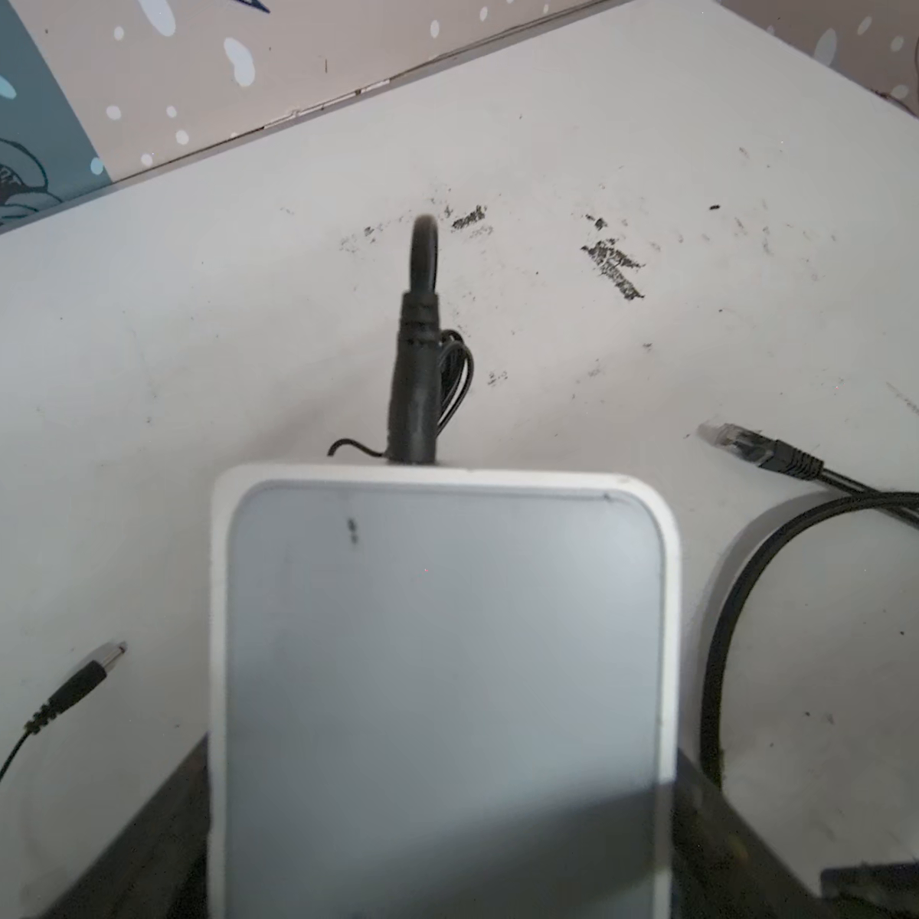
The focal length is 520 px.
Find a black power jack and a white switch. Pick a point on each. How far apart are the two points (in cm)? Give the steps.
Black power jack: at (416, 381), depth ≈ 8.2 cm
White switch: at (443, 652), depth ≈ 7.6 cm
Difference in the image plane ≈ 3.8 cm
Depth difference = 8.2 - 7.6 = 0.6 cm
Straight-line distance = √(difference in the image plane² + depth difference²) = √(3.8² + 0.6²) = 3.8 cm
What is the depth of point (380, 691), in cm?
7.6
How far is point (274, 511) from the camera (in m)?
0.076
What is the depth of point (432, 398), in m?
0.083
